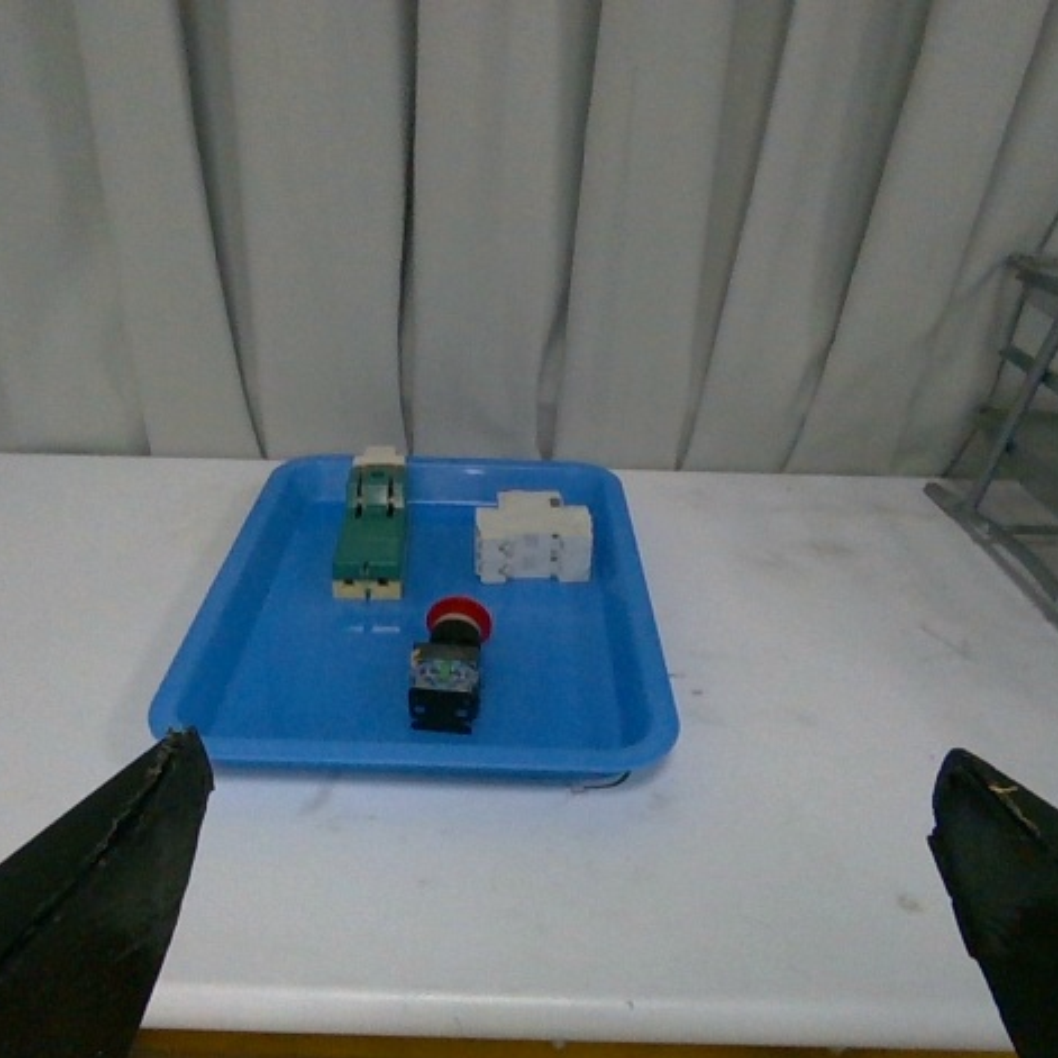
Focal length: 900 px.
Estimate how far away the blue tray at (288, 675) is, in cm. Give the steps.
Physical size ≈ 25.8 cm
Opposite edges: (200, 608), (655, 625)
Size in pixels = √((655 − 200)² + (625 − 608)²) = 455 px
Depth = focal length × physical size / size in pixels = 900 × 25.8 / 455 = 51.0 cm
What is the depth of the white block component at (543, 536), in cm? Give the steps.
Physical size ≈ 7.5 cm
Opposite edges: (477, 536), (591, 536)
Size in pixels = 591 − 477 = 114 px
Depth = focal length × physical size / size in pixels = 900 × 7.5 / 114 = 59.2 cm
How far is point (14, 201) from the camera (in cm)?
63.3
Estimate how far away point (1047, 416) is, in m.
0.612
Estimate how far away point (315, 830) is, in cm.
41.6
